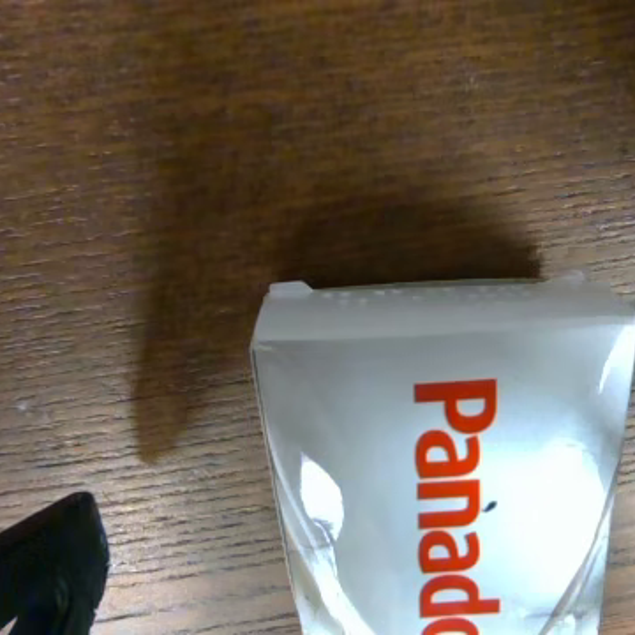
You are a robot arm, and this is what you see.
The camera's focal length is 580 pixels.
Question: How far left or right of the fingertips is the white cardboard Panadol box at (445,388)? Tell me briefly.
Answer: 9 mm to the right, more or less.

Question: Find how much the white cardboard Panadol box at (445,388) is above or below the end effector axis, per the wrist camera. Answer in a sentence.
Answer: Nudge it 32 mm up.

